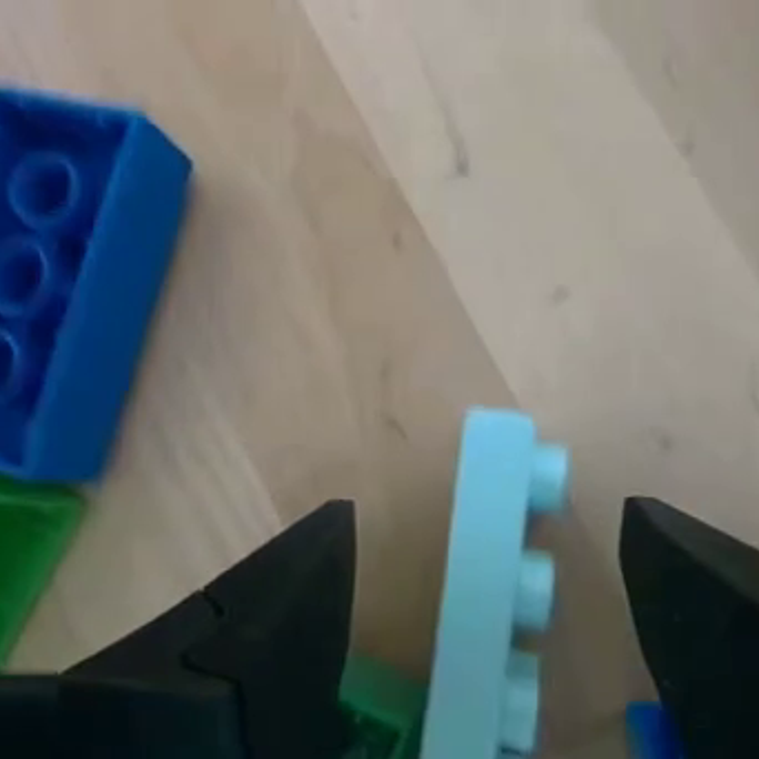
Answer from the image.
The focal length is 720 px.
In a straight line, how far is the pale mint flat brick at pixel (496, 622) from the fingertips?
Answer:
~2.1 centimetres
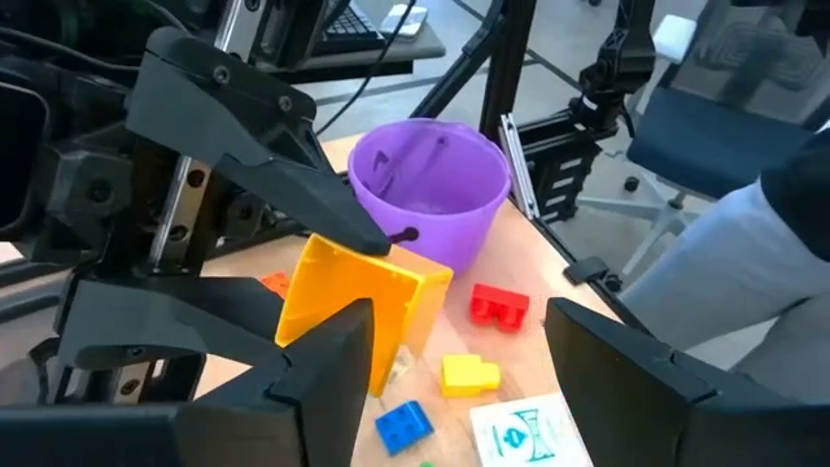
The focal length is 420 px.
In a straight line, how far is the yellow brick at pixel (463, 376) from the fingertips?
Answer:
~31.6 centimetres
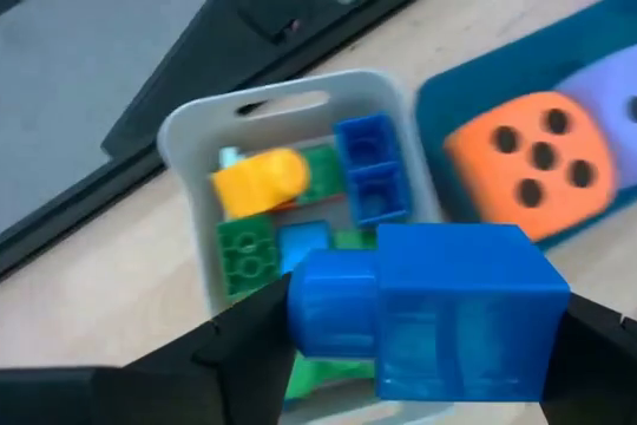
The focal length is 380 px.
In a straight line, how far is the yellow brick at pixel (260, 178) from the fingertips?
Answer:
~13.4 centimetres
